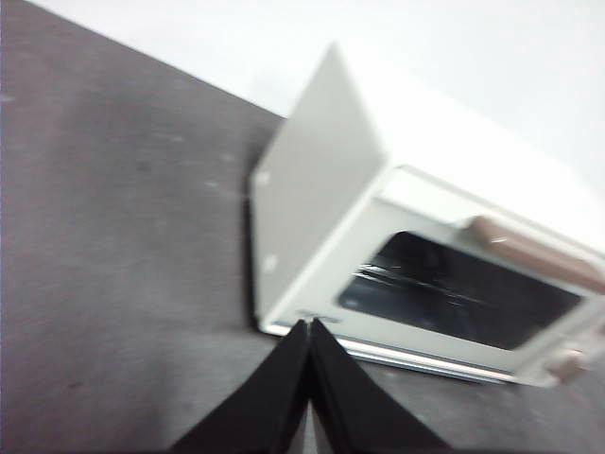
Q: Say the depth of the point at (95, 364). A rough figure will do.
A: The depth of the point at (95, 364) is 28 cm.
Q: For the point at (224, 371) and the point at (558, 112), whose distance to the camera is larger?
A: From the camera's viewpoint, the farther of the point at (224, 371) and the point at (558, 112) is the point at (558, 112).
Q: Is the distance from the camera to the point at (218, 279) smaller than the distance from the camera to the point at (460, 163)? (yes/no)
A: No
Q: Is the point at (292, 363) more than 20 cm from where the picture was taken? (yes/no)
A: No
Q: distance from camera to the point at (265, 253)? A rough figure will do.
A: The point at (265, 253) sits 38 cm from the camera.
